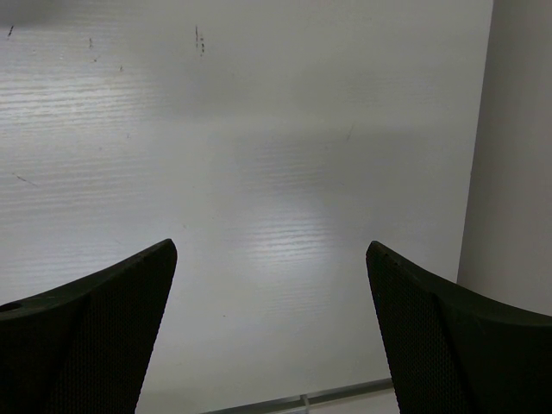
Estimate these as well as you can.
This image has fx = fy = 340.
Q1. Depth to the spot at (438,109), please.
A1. 0.285 meters.

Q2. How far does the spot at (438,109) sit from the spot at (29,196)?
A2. 0.327 meters.

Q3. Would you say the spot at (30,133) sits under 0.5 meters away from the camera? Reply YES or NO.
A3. YES.

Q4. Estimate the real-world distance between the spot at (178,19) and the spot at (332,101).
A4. 0.125 meters.

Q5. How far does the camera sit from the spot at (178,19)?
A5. 0.229 meters.

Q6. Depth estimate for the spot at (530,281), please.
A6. 0.300 meters.

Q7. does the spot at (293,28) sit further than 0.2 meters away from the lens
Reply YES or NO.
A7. YES.

